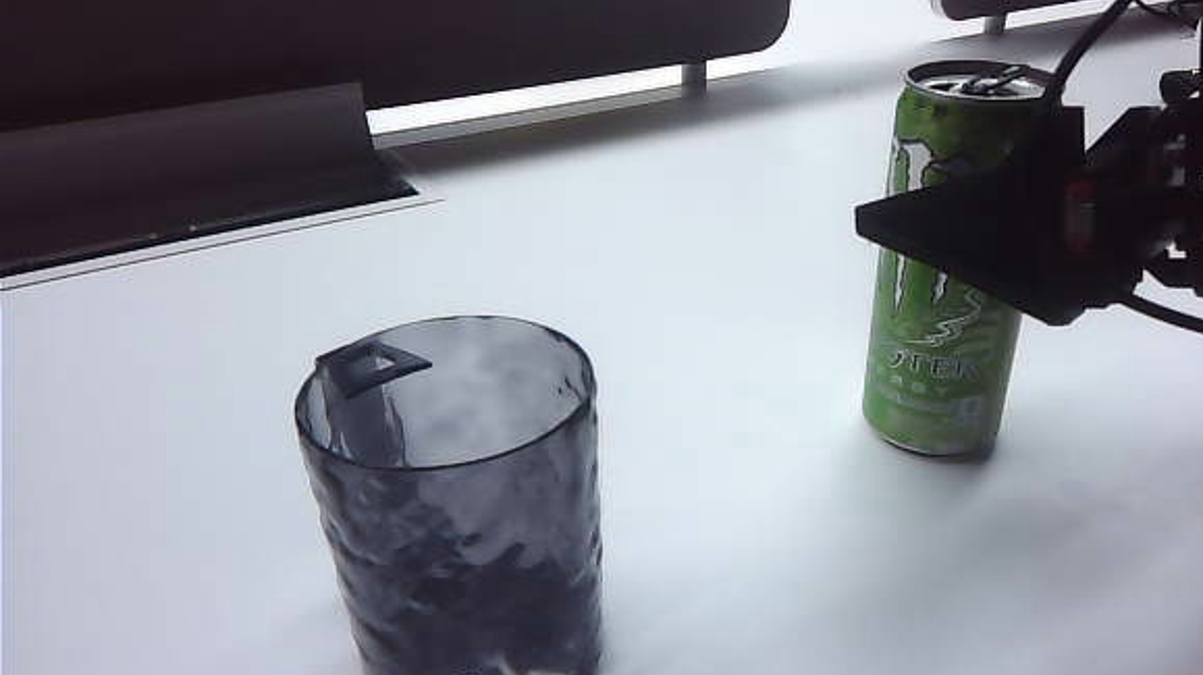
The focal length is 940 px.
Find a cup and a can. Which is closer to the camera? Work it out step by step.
Cup: at (445, 430), depth ≈ 29.3 cm
Can: at (944, 337), depth ≈ 34.6 cm
Compare the depths: 29.3 < 34.6
Closer to the camera: cup
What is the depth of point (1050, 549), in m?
0.33
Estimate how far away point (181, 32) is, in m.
0.61
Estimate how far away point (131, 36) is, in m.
0.60
